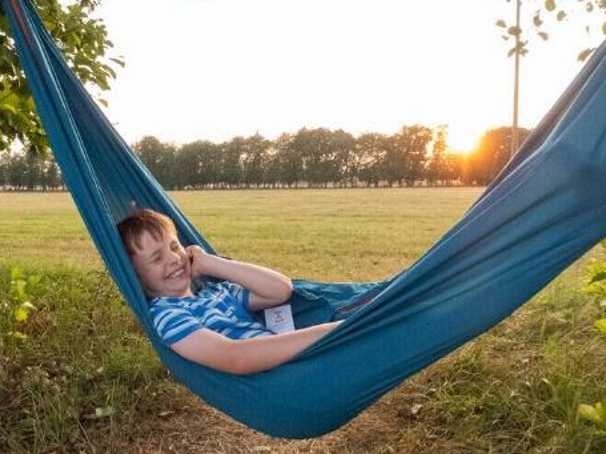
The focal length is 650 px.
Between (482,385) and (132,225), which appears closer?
(132,225)

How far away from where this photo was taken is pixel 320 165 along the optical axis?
4905 cm

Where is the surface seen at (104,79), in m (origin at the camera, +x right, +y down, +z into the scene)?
(-1.04, -0.77, 3.33)

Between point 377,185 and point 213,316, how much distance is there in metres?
45.2

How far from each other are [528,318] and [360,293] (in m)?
1.60

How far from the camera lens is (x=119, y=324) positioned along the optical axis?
3603 millimetres

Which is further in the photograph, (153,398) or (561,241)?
(153,398)

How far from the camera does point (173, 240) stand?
234cm

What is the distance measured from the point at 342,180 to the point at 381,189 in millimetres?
6635

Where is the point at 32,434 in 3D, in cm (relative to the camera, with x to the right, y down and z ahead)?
(-101, 78, 237)

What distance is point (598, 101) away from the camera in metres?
1.65

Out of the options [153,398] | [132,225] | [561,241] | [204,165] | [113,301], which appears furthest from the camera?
[204,165]

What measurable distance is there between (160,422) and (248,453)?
40cm

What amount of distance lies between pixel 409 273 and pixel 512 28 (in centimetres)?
152

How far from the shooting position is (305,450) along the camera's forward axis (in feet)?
8.27

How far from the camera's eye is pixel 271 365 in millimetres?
1876

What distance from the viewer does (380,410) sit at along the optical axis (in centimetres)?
279

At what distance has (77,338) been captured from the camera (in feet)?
10.6

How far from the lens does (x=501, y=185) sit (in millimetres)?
1711

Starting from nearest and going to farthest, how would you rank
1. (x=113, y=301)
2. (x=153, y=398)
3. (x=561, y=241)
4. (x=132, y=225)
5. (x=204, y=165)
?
(x=561, y=241)
(x=132, y=225)
(x=153, y=398)
(x=113, y=301)
(x=204, y=165)

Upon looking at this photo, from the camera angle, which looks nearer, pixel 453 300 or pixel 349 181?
pixel 453 300

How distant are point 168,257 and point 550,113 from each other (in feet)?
4.38

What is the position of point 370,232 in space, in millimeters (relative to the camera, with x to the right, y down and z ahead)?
(1383, 110, 13356)
